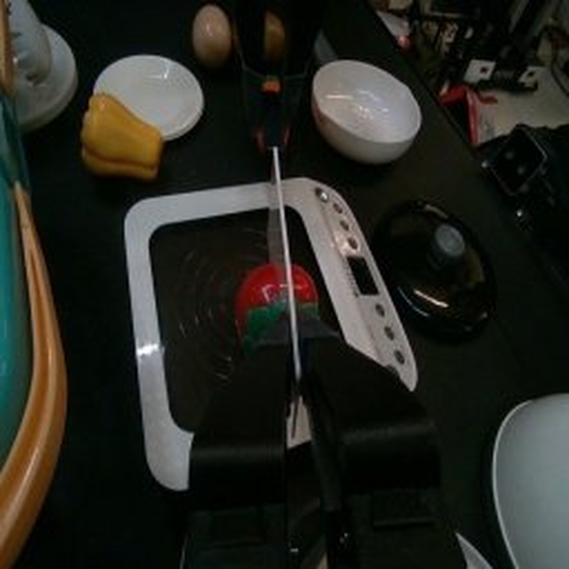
Check whether the camera can see a yellow pepper. Write 1 for yes and 0 for no. -> 1
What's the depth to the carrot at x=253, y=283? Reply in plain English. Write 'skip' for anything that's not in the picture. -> skip
